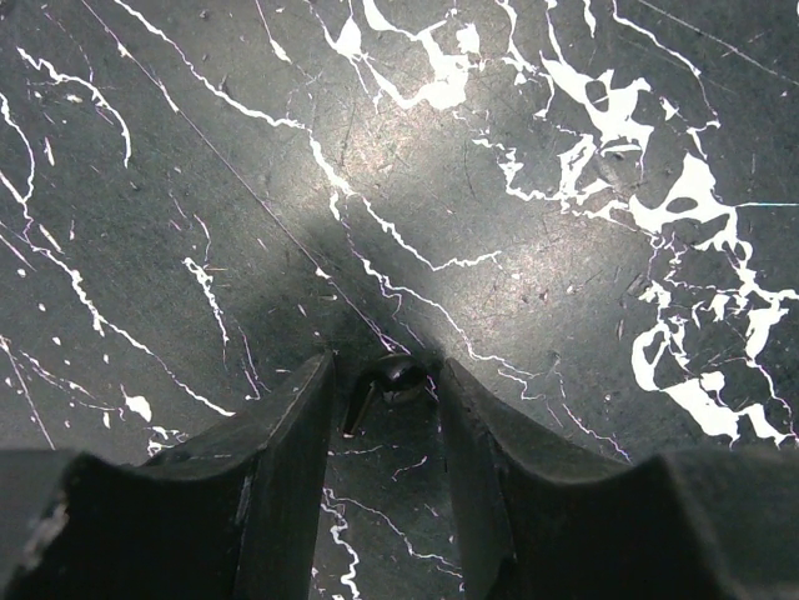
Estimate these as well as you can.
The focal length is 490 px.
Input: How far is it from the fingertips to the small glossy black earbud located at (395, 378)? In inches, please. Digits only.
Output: 0.2
